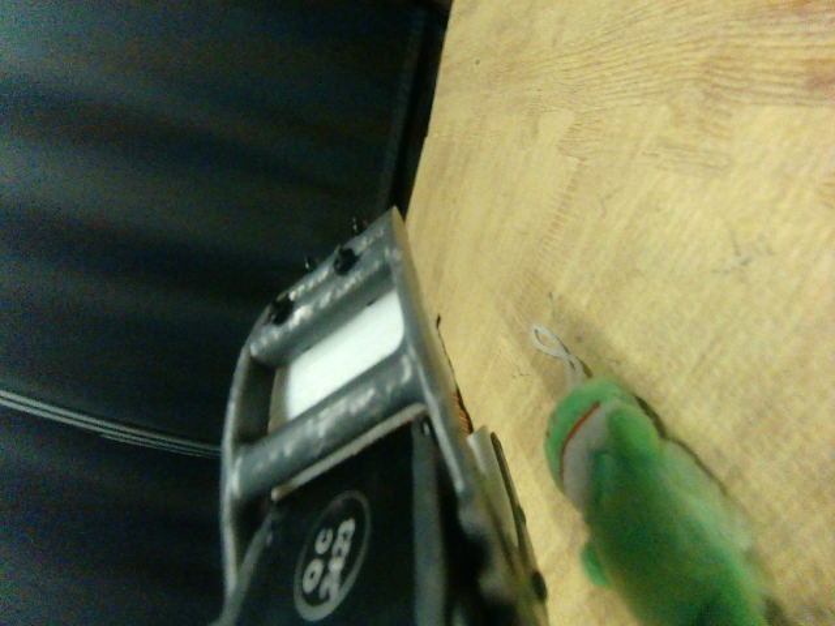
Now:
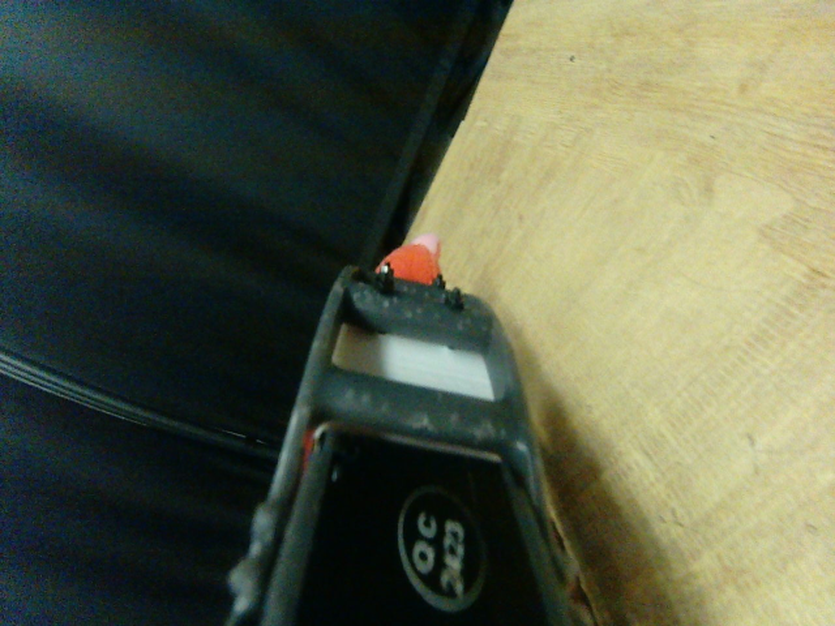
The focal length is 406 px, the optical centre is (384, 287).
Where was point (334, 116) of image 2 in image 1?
[315, 156]
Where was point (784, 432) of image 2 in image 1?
[565, 280]
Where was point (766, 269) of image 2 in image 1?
[559, 171]
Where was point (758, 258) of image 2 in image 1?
[556, 166]
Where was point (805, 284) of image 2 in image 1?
[577, 171]
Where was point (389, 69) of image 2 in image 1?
[354, 110]
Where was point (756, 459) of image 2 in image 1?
[553, 308]
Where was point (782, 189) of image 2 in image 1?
[567, 111]
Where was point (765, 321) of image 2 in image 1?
[557, 208]
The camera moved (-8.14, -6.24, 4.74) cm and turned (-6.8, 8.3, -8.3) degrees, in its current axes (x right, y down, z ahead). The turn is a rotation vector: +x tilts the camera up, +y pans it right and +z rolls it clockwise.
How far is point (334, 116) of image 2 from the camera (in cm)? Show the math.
In image 1: (315, 156)
Lens distortion: small
With the camera's turn undone = (315, 156) rotated by (6.8, -8.3, 8.3) degrees = (273, 81)
Parallax in x = 273 - 334 = -61 px
Pixels from centre = 273 - 384 = -111 px
Depth = (focal length * move right - pixels from centre * move ahead) / parallax = (406 * (-8.14) - (-111) * 4.74) / (-61) = (-3304.84 - (-526.14)) / (-61) = -2778.7 / (-61) = 45.6 cm
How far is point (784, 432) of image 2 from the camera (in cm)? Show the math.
In image 1: (565, 280)
Lens distortion: small
With the camera's turn undone = (565, 280) rotated by (6.8, -8.3, 8.3) degrees = (502, 254)
Parallax in x = 502 - 784 = -282 px
Pixels from centre = 502 - 384 = 118 px
Depth = (focal length * move right - pixels from centre * move ahead) / parallax = (406 * (-8.14) - 118 * 4.74) / (-282) = (-3304.84 - 559.32) / (-282) = -3864.16 / (-282) = 13.7 cm
